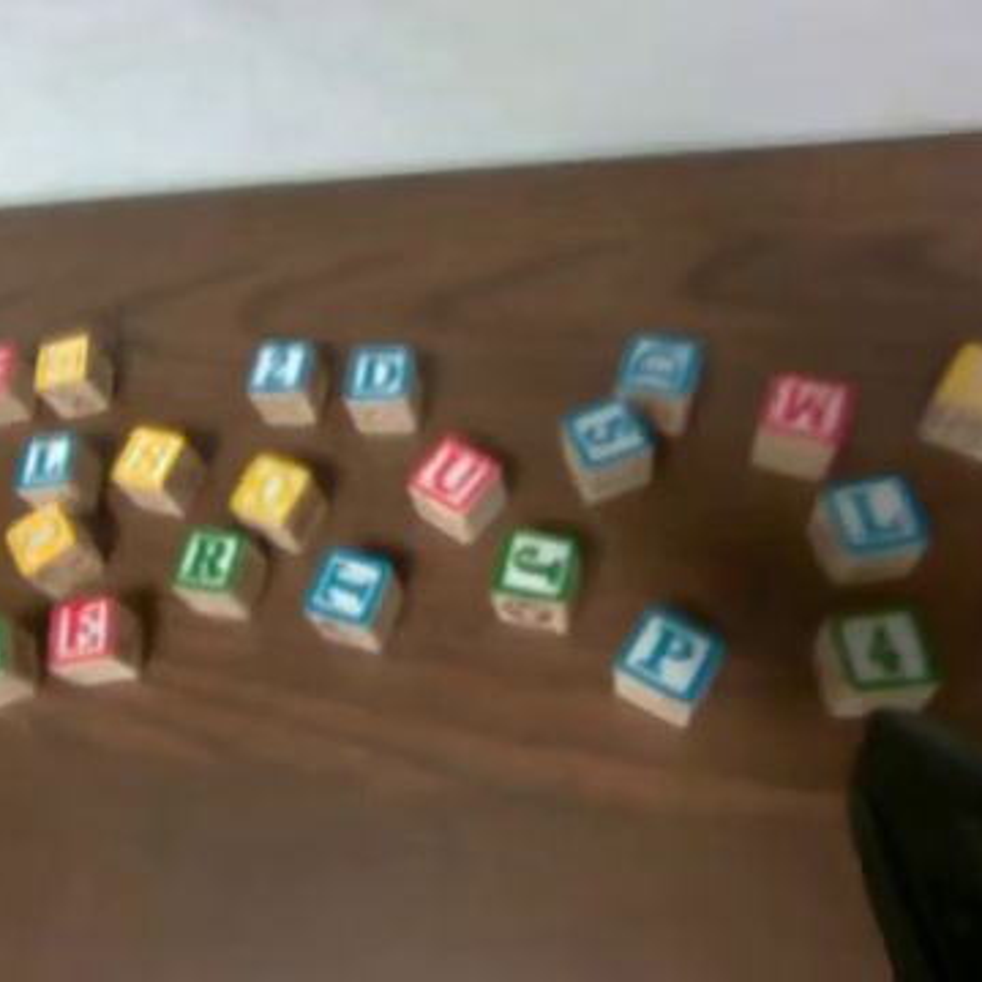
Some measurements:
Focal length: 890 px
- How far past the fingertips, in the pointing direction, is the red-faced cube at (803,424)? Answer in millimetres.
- 266 mm
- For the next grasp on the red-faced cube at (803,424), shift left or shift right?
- right
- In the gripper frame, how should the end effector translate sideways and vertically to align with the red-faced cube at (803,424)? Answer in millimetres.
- right 173 mm; down 54 mm
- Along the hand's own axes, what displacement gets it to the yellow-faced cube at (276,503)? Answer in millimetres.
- left 46 mm; down 102 mm; forward 290 mm
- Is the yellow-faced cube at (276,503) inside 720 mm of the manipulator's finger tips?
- yep
